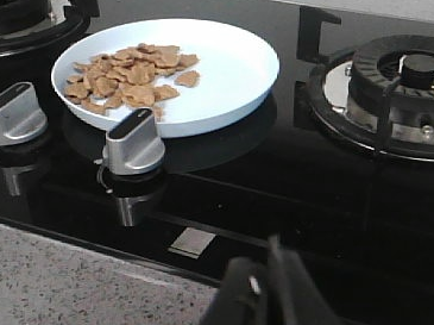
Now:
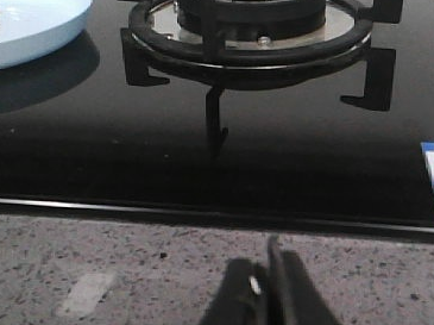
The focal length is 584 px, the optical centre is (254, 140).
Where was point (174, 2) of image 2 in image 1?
[346, 66]
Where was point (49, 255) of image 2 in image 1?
out of view
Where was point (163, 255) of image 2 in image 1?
out of view
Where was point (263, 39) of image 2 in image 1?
[427, 129]
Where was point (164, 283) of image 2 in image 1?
out of view
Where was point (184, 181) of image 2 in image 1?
[353, 286]
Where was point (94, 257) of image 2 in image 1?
out of view
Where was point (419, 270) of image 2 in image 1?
out of view
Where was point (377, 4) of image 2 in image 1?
out of view
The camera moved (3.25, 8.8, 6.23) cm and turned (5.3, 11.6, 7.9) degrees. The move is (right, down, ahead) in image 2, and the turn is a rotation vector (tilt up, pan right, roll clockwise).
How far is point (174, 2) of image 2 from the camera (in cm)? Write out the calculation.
In image 1: (346, 66)
Lens distortion: small
Corrected for the turn = (346, 66) rotated by (-5.3, -11.6, -7.9) degrees = (220, 117)
Disparity in y = 117 − 2 = 115 px
Pixels from centre = 117 − 140 = -23 px
Depth = (focal length × move down − pixels from centre × move ahead) / disparity = (584 × 8.8 − (-23) × 6.23) / 115 = (5139.2 − (-143.29)) / 115 = 5282.49 / 115 = 45.9 cm
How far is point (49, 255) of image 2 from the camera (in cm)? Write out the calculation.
In image 1: out of view, so can't triangulate
Depth ≈ 22.4 cm
